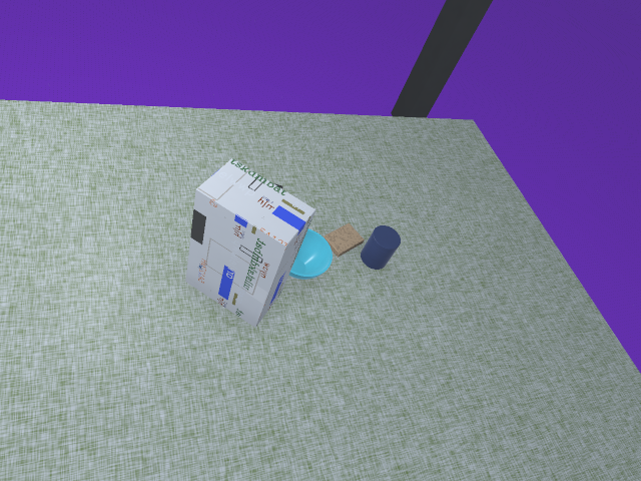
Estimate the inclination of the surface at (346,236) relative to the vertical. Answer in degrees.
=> 90 degrees
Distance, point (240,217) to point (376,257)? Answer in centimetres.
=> 29 cm
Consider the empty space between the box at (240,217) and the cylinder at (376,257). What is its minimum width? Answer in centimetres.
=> 15 cm
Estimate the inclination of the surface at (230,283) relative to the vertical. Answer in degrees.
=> 0 degrees
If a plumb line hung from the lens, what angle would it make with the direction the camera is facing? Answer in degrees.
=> 41 degrees
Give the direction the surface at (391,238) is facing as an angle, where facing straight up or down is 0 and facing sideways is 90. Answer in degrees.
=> 0 degrees
